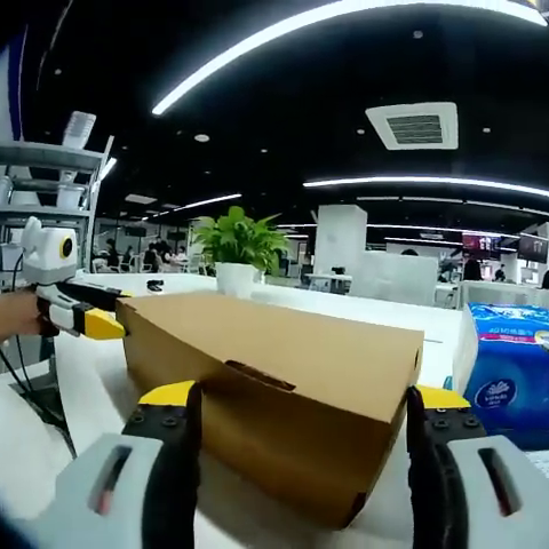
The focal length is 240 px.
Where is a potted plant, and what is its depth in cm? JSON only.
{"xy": [243, 245], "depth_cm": 82.0}
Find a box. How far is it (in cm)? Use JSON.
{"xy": [305, 388], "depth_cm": 9.3}
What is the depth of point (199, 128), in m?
2.644
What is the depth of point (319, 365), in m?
0.118
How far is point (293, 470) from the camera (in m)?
0.091
